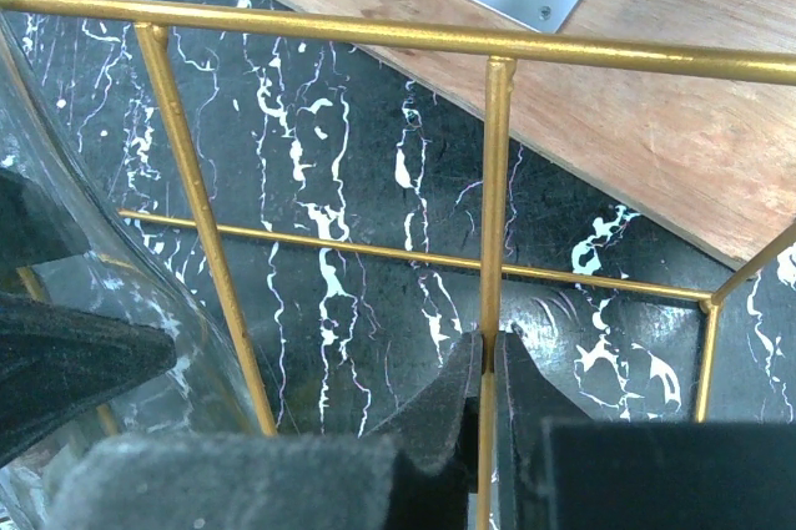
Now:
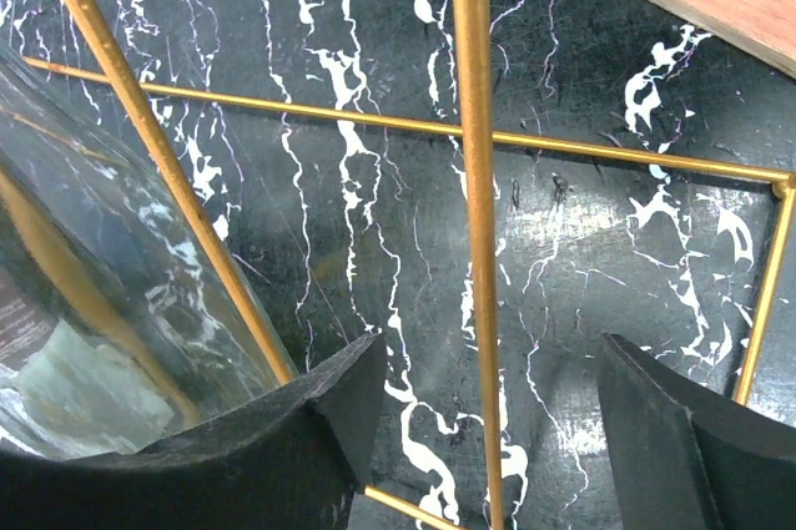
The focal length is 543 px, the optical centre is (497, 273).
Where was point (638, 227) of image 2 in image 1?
[583, 370]
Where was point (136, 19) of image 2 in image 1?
[140, 165]
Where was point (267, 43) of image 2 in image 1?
[261, 194]
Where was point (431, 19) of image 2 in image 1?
[409, 185]
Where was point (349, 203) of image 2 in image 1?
[326, 340]
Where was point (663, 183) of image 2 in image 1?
[604, 334]
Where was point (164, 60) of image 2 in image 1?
[161, 202]
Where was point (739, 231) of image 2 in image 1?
[667, 376]
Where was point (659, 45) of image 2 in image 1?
[599, 219]
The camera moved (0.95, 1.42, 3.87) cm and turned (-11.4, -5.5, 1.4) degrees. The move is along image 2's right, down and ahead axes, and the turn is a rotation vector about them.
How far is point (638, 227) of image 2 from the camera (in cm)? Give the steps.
In image 1: (583, 370)
Lens distortion: small
With the camera's turn undone = (583, 370) rotated by (11.4, 5.5, -1.4) degrees = (637, 259)
Shift in y = 259 - 227 = 32 px
Pixels from centre = 259 - 273 = -14 px
Depth = (focal length * move down - pixels from centre * move ahead) / shift = (543 * 1.42 - (-14) * 3.87) / 32 = (771.06 - (-54.18)) / 32 = 825.24 / 32 = 25.8 cm
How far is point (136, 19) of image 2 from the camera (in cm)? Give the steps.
In image 1: (140, 165)
Lens distortion: small
With the camera's turn undone = (140, 165) rotated by (11.4, 5.5, -1.4) degrees = (189, 65)
Shift in x = 189 - 136 = 53 px
Pixels from centre = 189 - 497 = -308 px
Depth = (focal length * move right - pixels from centre * move ahead) / shift = (543 * 0.95 - (-308) * 3.87) / 53 = (515.85 - (-1191.96)) / 53 = 1707.81 / 53 = 32.2 cm
